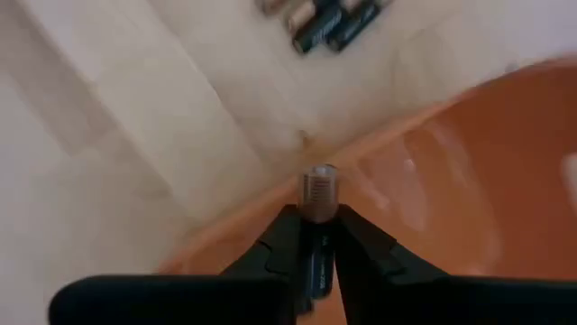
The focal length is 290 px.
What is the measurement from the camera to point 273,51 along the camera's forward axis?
15.3cm

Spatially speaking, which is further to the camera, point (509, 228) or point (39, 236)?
point (509, 228)

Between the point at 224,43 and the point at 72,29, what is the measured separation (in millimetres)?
70

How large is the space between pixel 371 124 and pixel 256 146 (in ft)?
0.221

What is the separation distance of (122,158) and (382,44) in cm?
15.2

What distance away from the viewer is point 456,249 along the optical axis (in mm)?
184

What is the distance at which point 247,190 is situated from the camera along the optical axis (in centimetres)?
16.3

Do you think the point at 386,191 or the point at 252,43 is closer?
the point at 252,43

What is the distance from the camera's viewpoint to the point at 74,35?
0.447 ft

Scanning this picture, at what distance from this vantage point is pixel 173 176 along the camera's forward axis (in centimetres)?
15.5

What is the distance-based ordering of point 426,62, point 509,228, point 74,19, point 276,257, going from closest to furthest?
point 276,257 → point 74,19 → point 426,62 → point 509,228

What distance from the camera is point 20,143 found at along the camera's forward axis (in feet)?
0.458

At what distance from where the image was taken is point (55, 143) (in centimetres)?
14.2

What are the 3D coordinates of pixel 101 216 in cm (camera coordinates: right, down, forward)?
(-9.9, 2.7, 15.2)

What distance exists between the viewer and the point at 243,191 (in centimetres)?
16.3

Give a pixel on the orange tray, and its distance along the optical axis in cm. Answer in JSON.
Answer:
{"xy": [470, 171], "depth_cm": 18.3}

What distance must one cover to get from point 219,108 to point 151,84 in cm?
3.5

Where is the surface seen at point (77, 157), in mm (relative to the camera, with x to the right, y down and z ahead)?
(-107, -3, 145)
